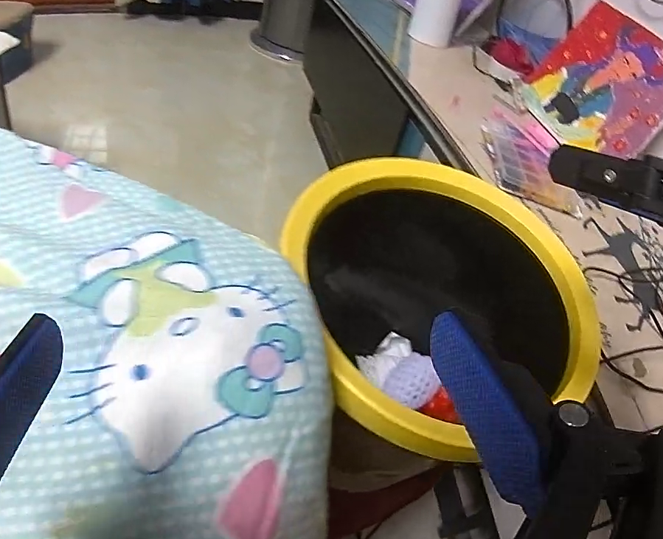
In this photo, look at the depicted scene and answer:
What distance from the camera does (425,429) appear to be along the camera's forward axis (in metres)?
0.244

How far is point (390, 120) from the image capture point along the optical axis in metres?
0.809

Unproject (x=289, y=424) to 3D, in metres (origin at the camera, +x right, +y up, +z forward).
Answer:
(-0.015, -0.064, 0.179)

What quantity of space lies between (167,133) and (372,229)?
3.232ft

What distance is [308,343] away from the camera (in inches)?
8.27

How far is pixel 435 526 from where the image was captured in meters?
0.699

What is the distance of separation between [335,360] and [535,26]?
0.994 meters

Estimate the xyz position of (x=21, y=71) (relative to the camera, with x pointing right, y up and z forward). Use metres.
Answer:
(-1.080, 0.682, 1.215)

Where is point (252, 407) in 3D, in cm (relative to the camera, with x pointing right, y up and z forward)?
(-2.9, -5.5, 17.3)

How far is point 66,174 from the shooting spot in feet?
0.745

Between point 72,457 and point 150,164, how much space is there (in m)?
1.085

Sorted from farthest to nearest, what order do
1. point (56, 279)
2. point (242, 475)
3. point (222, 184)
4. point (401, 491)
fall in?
point (222, 184) → point (401, 491) → point (56, 279) → point (242, 475)

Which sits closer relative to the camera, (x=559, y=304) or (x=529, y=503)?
(x=529, y=503)

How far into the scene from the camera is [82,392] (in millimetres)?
153

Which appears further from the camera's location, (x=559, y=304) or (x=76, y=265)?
(x=559, y=304)

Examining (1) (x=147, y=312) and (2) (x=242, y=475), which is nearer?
(2) (x=242, y=475)

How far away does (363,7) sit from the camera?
3.395 ft

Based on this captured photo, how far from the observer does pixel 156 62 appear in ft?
4.788

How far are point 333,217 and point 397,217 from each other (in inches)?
3.28

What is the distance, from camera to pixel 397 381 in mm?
457

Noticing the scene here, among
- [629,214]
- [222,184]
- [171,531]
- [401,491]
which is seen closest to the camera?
[171,531]

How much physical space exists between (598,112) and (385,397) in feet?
2.345

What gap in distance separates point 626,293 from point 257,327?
0.533 metres
